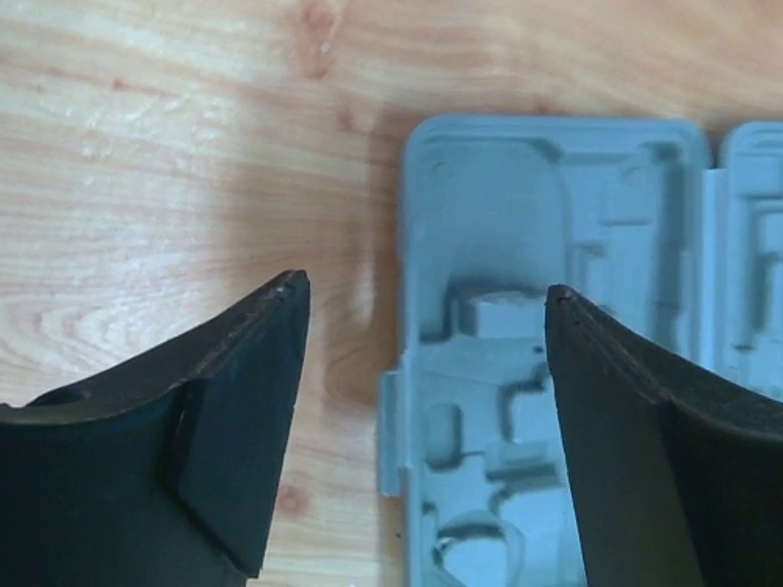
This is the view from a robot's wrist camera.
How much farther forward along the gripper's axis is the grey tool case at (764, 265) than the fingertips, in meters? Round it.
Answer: 0.07 meters
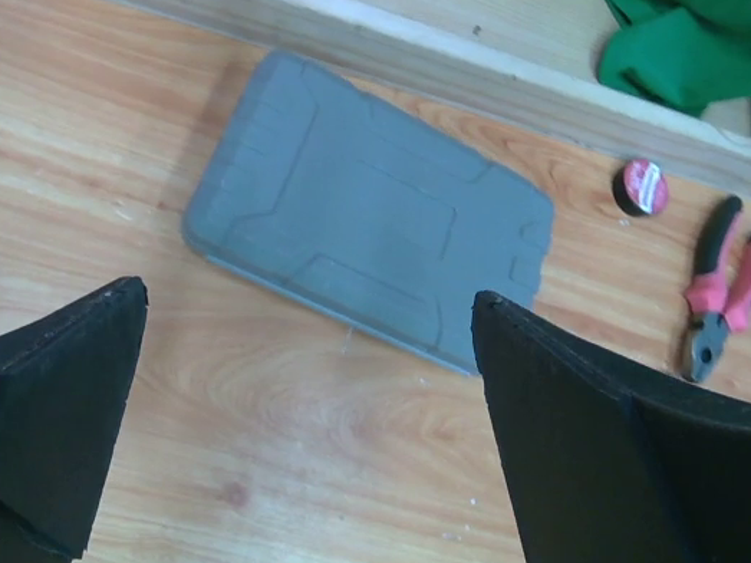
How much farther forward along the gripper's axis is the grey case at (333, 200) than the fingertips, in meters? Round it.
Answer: 0.12 meters
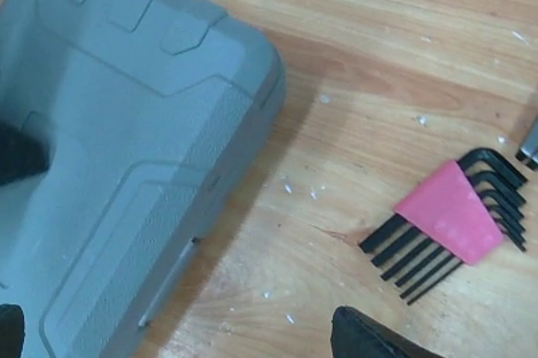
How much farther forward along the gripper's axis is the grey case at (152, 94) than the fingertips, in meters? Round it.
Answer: 0.08 meters
